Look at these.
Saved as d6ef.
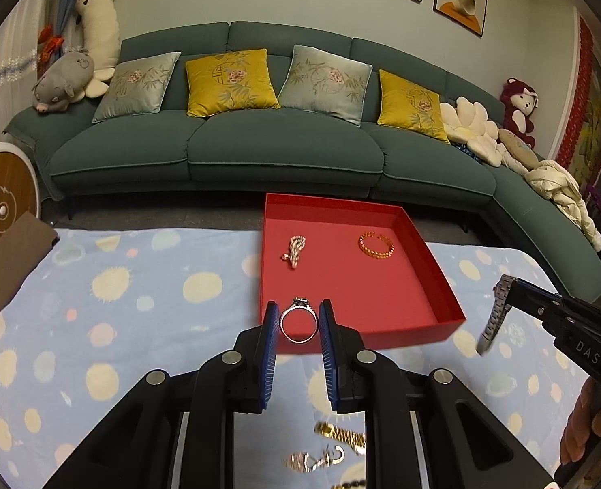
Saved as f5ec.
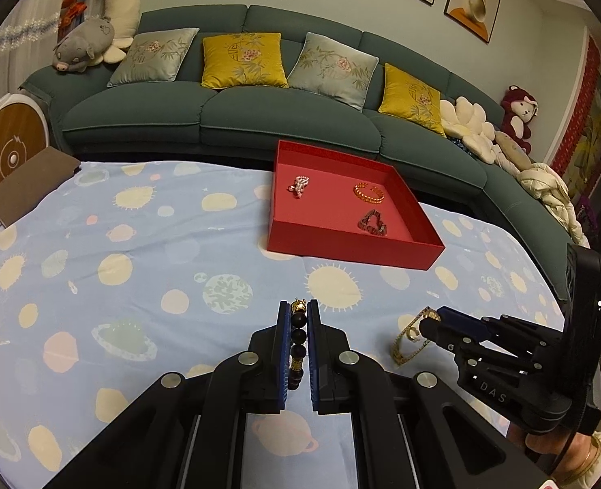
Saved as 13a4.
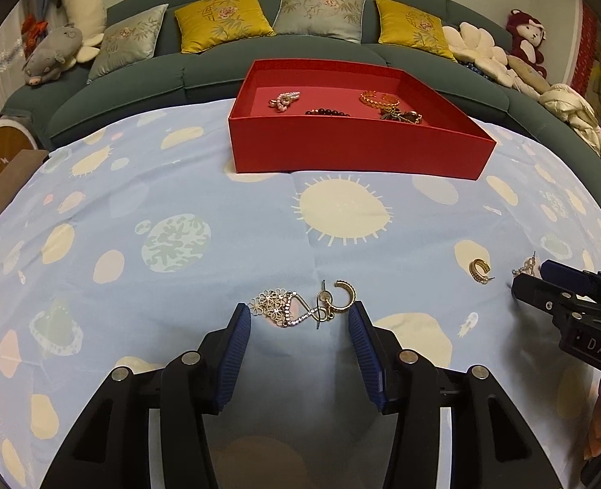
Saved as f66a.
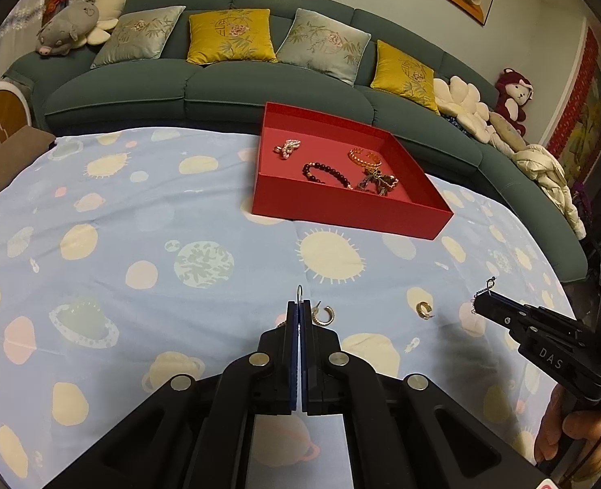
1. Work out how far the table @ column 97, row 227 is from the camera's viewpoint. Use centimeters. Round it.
19
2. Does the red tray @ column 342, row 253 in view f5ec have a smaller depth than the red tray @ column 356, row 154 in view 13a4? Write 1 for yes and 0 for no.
0
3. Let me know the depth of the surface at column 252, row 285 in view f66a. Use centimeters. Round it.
20
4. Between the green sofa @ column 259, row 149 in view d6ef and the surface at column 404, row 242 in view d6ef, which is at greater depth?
green sofa @ column 259, row 149 in view d6ef
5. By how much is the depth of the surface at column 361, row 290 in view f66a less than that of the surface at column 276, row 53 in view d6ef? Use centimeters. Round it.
85
